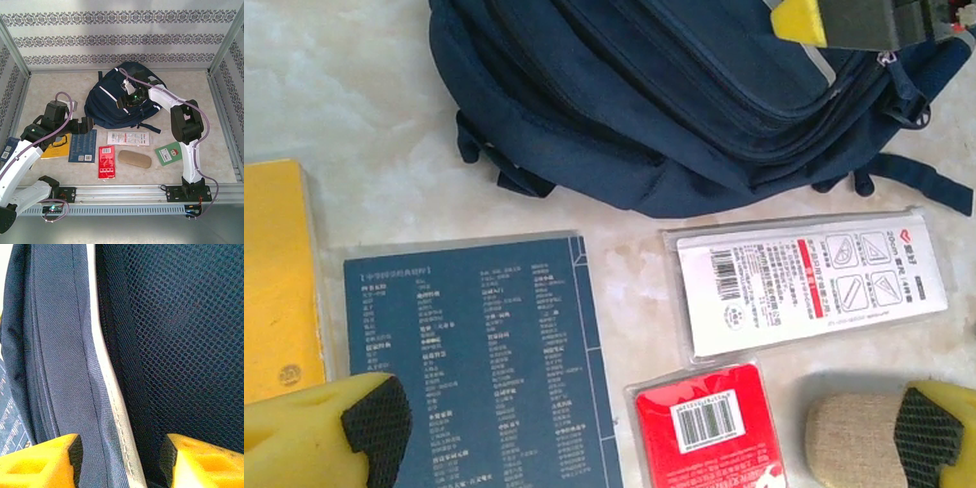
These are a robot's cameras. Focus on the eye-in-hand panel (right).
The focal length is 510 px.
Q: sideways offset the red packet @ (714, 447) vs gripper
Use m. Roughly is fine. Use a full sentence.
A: The left/right gap between the gripper fingers and the red packet @ (714, 447) measures 0.04 m right.
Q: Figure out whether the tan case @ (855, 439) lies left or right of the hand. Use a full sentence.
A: The lateral correction needed for the tan case @ (855, 439) is to the right.
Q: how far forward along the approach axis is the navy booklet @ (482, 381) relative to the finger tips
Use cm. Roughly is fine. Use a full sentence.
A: Along the tool axis, the navy booklet @ (482, 381) sits beyond the tool tip by 13 cm.
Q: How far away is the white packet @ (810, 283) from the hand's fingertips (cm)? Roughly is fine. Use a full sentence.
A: Measured from the fingertips, the white packet @ (810, 283) is 28 cm away.
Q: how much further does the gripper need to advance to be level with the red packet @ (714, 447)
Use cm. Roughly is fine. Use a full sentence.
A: The approach-axis offset between the TCP and the red packet @ (714, 447) is 14 cm.
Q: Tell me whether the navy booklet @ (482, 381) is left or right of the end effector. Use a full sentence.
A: Aligning the TCP with the navy booklet @ (482, 381) requires a shift to the left.
